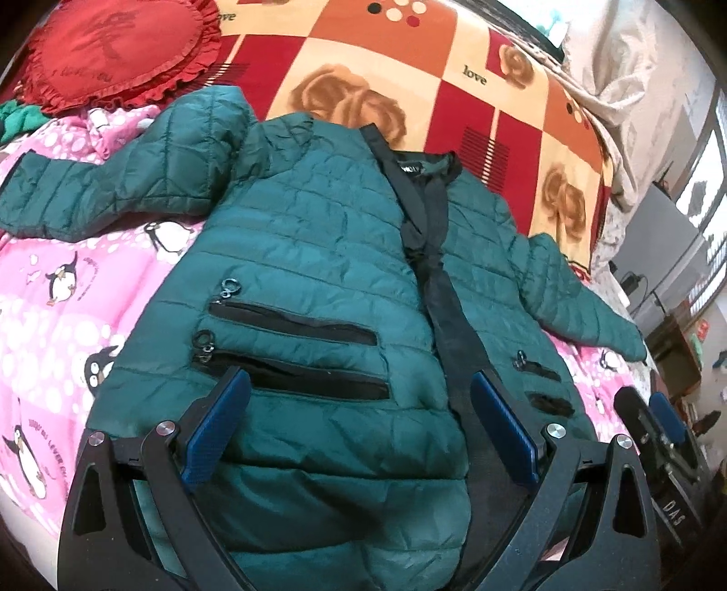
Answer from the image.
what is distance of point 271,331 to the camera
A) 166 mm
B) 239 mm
A)

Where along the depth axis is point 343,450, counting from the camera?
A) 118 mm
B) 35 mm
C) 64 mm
A)

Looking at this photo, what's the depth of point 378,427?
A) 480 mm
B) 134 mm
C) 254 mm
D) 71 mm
B)

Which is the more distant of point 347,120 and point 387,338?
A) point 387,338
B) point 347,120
B)

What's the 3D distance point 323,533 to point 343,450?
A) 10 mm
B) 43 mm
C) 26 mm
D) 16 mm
B)

